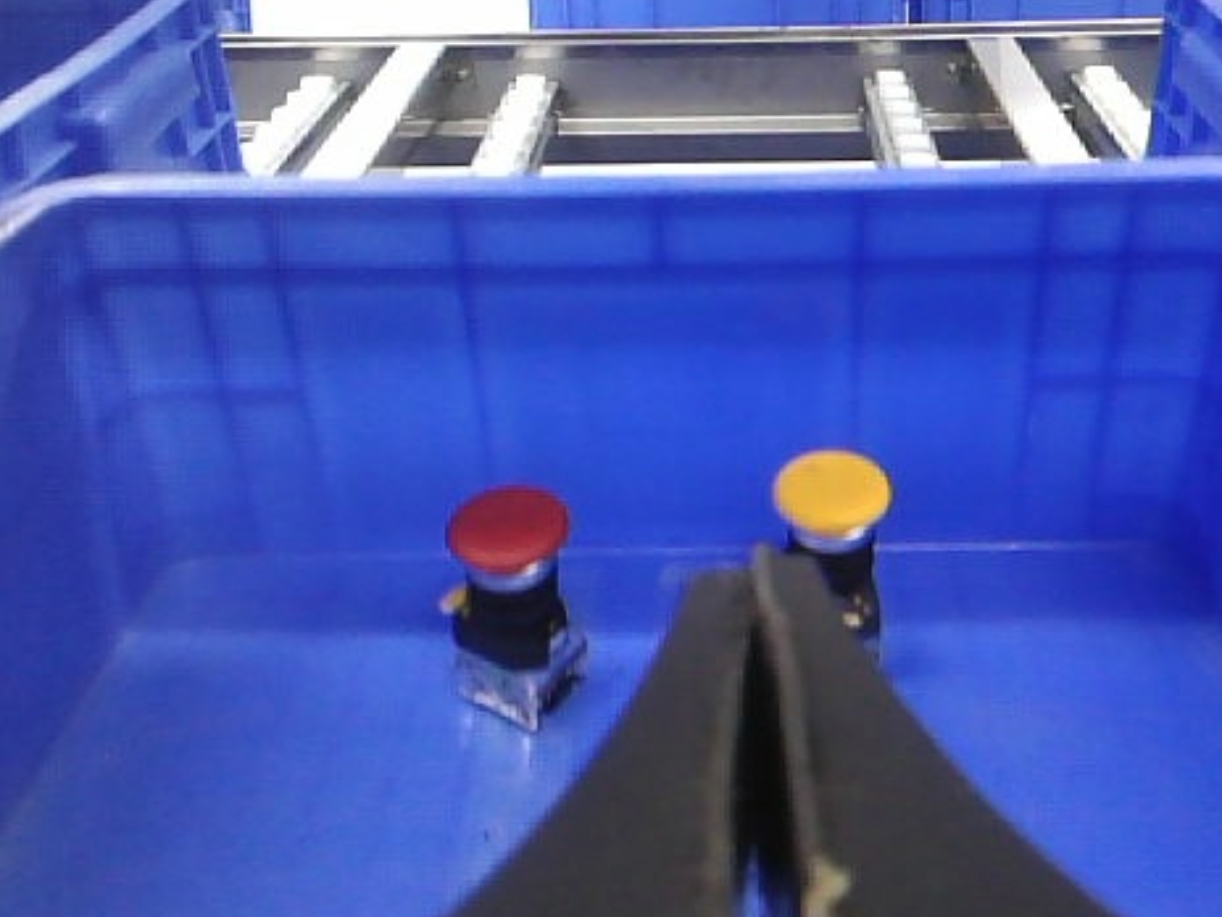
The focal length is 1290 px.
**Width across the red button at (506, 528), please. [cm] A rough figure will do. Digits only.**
4

